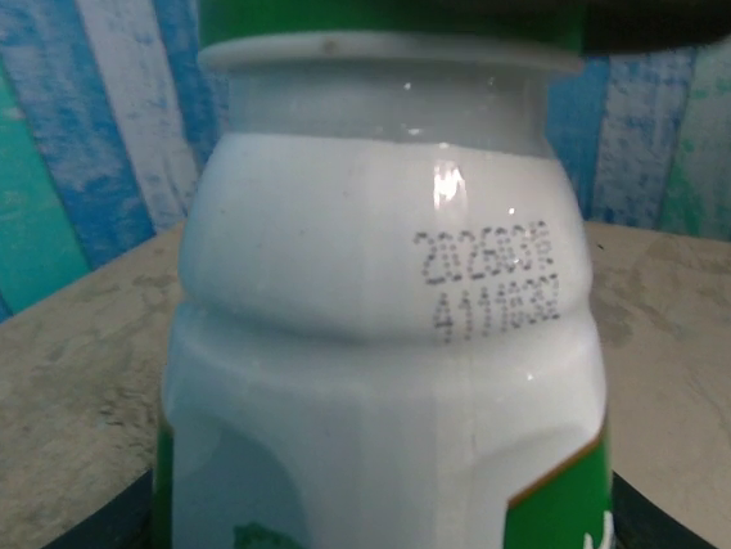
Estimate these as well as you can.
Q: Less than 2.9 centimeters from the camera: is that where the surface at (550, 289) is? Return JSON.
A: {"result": false}
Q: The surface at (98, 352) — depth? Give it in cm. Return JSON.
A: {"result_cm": 44.9}
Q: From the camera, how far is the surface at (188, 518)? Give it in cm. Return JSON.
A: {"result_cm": 6.3}
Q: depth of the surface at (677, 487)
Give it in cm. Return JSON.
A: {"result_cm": 29.6}
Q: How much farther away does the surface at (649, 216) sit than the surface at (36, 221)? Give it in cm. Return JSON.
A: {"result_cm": 8.1}
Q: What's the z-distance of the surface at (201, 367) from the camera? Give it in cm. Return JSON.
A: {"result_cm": 6.3}
